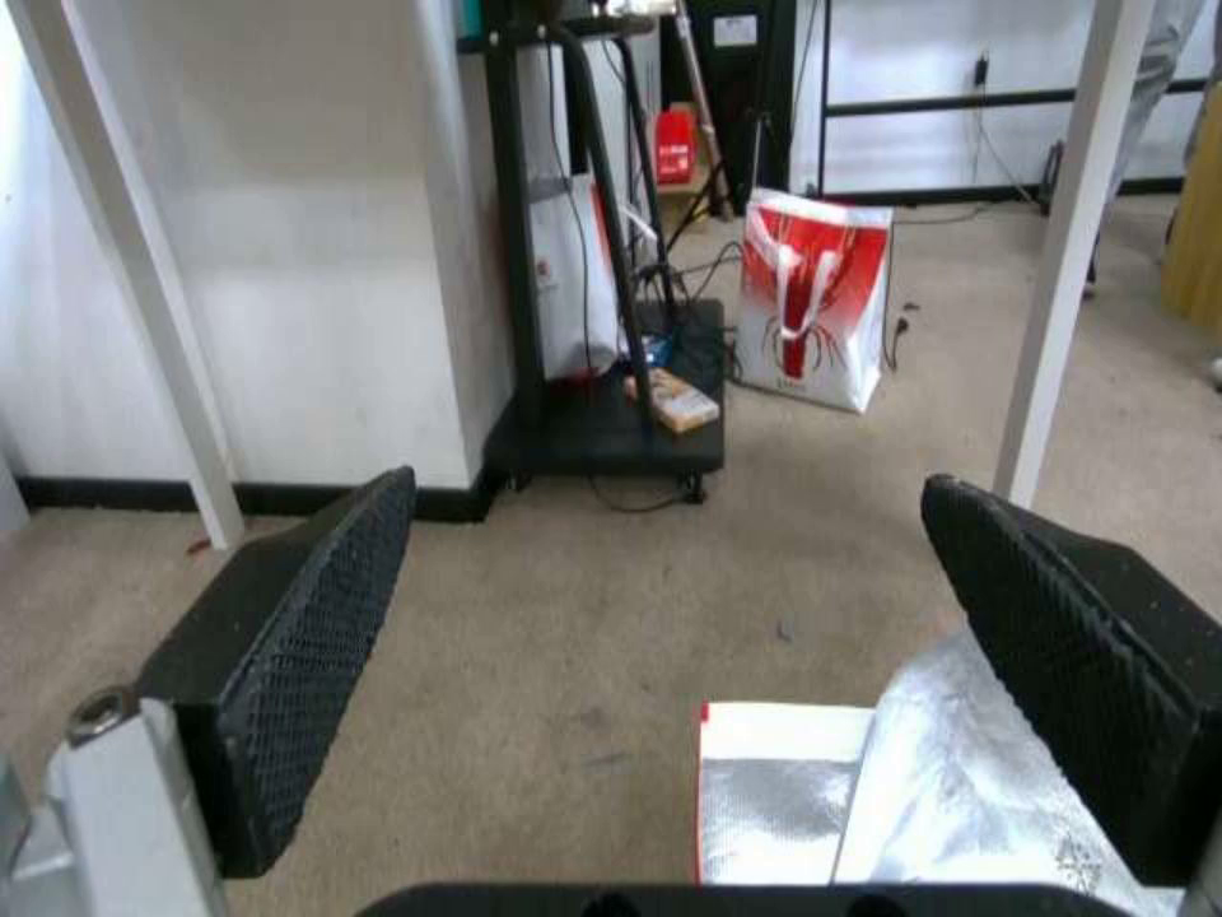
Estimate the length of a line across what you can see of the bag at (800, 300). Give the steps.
Real size: about 28.5 cm
Edge pixels: (741, 296), (885, 306)
Size in the image = sqrt((885 - 741)^2 + (306 - 296)^2) = 144 px
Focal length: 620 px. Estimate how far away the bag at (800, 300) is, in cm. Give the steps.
Distance from the camera = focal length * real size / size in the image = 620 * 28.5 / 144 = 122.7 cm
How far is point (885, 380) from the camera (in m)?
1.37
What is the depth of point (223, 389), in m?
1.03
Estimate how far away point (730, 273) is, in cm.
198.2
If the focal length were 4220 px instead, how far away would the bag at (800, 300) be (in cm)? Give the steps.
Distance from the camera = focal length * real size / size in the image = 4220 * 28.5 / 144 = 835.2 cm
